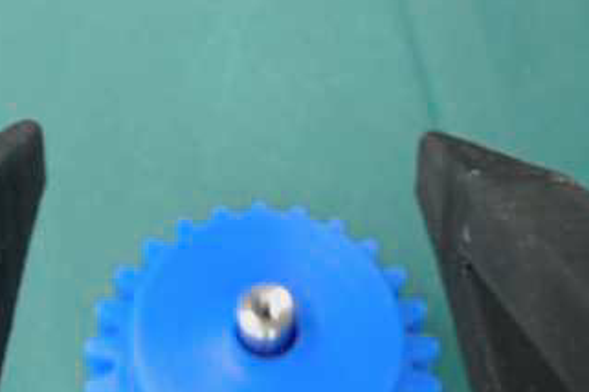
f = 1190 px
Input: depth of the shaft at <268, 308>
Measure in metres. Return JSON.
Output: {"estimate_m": 0.251}
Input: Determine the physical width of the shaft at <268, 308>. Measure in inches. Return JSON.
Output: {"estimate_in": 0.5}
